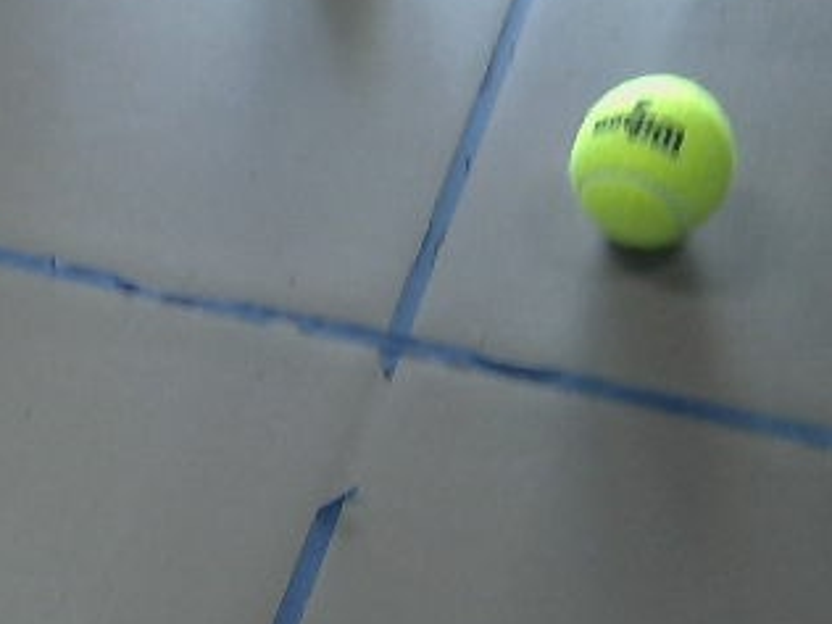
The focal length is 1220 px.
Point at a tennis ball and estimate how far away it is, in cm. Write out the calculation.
Pixel: (651, 169)
Opposite edges: (597, 103), (708, 215)
Span in the image = sqrt((708 - 597)^2 + (215 - 103)^2) = 158 px
Actual span ≈ 6.8 cm
Depth = focal length * actual span / span in the image = 1220 * 6.8 / 158 = 52.5 cm
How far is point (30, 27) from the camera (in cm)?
71.0
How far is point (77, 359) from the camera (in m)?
0.58
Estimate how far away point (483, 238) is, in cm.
57.7
